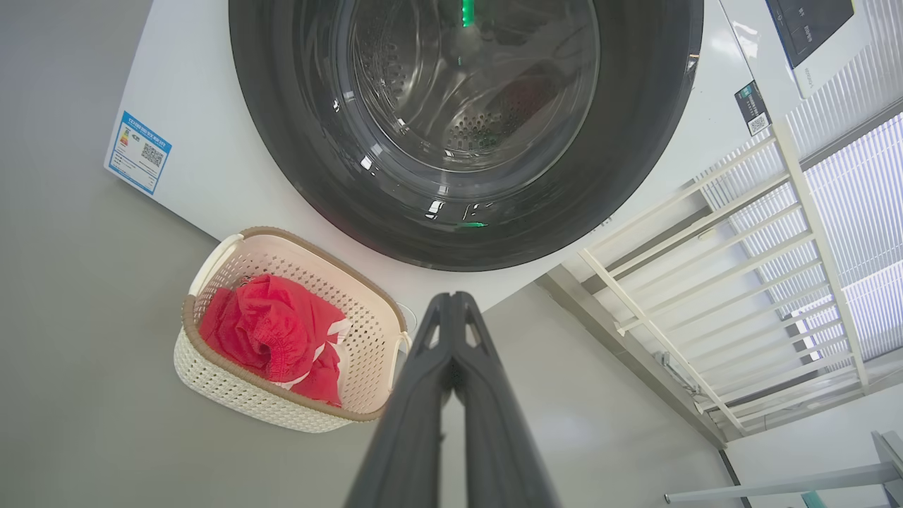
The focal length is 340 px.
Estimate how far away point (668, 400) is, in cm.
188.6
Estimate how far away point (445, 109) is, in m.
0.446
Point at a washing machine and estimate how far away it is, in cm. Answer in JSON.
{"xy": [431, 131], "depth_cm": 46.5}
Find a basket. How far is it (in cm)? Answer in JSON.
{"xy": [262, 251], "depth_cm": 49.7}
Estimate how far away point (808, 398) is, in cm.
195.7
